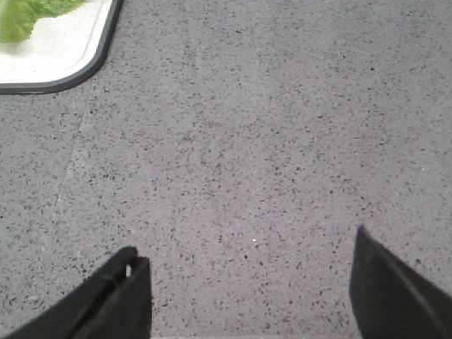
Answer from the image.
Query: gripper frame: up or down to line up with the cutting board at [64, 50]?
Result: Up.
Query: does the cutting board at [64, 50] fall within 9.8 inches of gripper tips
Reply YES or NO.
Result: NO.
